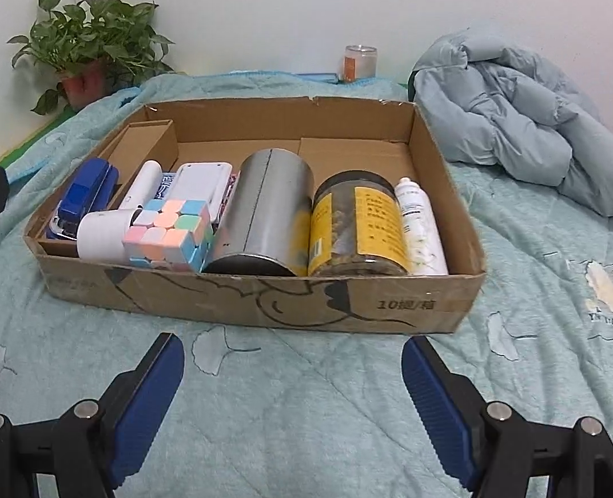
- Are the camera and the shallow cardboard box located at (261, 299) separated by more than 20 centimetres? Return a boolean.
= true
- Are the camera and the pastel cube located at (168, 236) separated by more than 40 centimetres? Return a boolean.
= false
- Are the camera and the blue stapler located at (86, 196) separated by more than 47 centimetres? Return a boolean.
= false
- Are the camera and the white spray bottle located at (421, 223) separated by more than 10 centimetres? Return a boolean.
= true
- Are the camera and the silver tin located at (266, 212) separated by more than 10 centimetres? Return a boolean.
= true
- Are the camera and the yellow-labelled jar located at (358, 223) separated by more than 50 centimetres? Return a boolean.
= false
